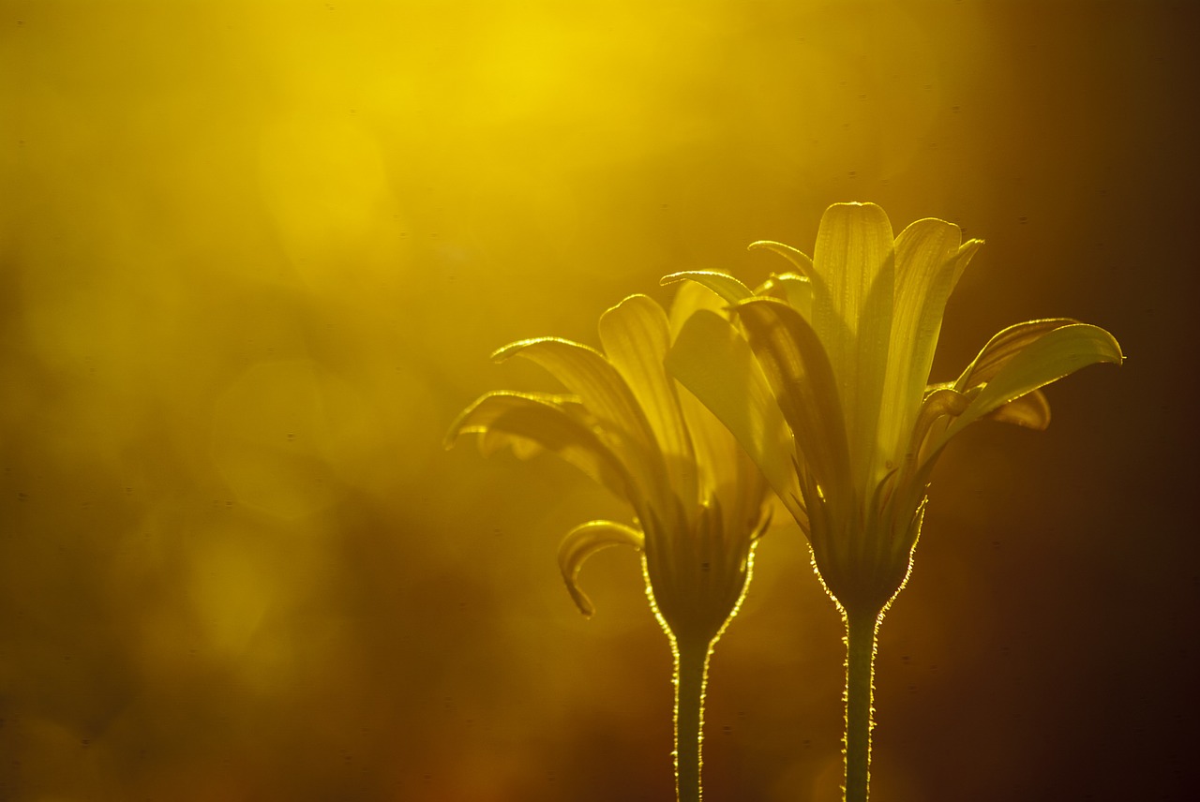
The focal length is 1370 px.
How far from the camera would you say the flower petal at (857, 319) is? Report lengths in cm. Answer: Looks like 13.9 cm.
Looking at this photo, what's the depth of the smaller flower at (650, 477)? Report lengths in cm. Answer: Depth: 14.6 cm.
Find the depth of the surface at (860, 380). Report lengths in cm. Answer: Roughly 13.8 cm.
